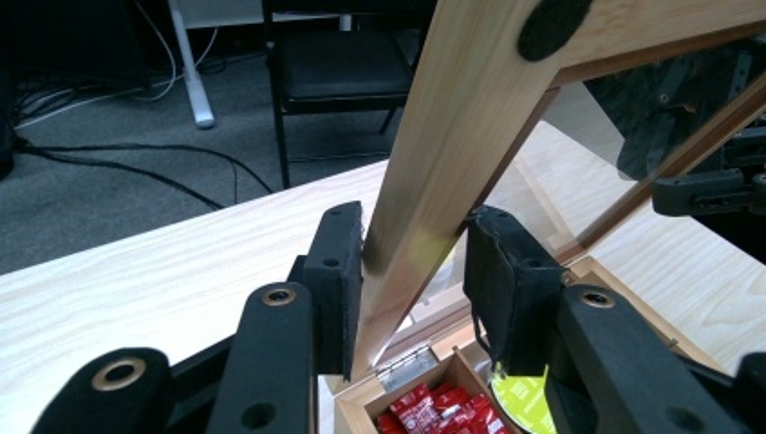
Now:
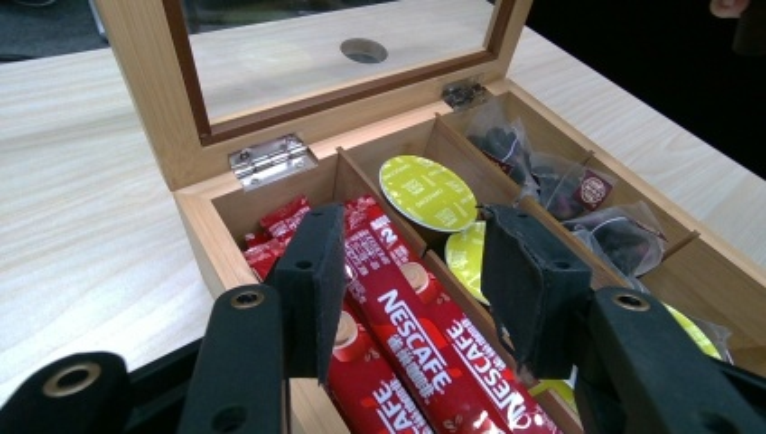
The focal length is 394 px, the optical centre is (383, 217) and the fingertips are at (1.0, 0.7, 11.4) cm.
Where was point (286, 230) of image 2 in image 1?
[413, 420]
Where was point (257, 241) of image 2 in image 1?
[387, 424]
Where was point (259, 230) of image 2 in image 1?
[390, 415]
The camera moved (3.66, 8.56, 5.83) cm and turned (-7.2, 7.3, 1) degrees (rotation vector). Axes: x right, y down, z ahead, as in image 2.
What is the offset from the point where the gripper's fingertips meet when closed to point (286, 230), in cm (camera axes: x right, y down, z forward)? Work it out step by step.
Same point in image 1: (413, 420)
Lens distortion: small
With the camera's turn undone = (413, 420) rotated by (7.2, -7.3, -1) degrees = (365, 360)
Parallax in y = 360 - 230 = 130 px
Pixels from centre = 360 - 217 = 143 px
Depth = (focal length · move down - pixels from centre · move ahead) / parallax = (394 · 8.56 - 143 · 5.83) / 130 = (3372.64 - 833.69) / 130 = 2538.95 / 130 = 19.5 cm
Right of the camera = (x - centre x) · depth / focal length = (286 - 383) · 19.5 / 394 = -4.8 cm
Down from the camera = (y - centre y) · depth / focal length = (230 - 217) · 19.5 / 394 = 0.6 cm
Offset = (right, down, depth) - fingertips = (-4.8, 0.6, 19.5) - (1.0, 0.7, 11.4) = (-5.8, -0.1, 8.1) cm
Would the fingertips close on that exact spot? no
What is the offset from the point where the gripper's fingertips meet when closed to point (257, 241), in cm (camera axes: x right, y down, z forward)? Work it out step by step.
Same point in image 1: (387, 424)
Lens distortion: small
With the camera's turn undone = (387, 424) rotated by (7.2, -7.3, -1) degrees = (341, 366)
Parallax in y = 366 - 241 = 125 px
Pixels from centre = 366 - 217 = 149 px
Depth = (focal length · move down - pixels from centre · move ahead) / parallax = (394 · 8.56 - 149 · 5.83) / 125 = (3372.64 - 868.67) / 125 = 2503.97 / 125 = 20.0 cm
Right of the camera = (x - centre x) · depth / focal length = (257 - 383) · 20.0 / 394 = -6.4 cm
Down from the camera = (y - centre y) · depth / focal length = (241 - 217) · 20.0 / 394 = 1.2 cm
Offset = (right, down, depth) - fingertips = (-6.4, 1.2, 20.0) - (1.0, 0.7, 11.4) = (-7.4, 0.5, 8.6) cm
Would the fingertips close on that exact spot? no
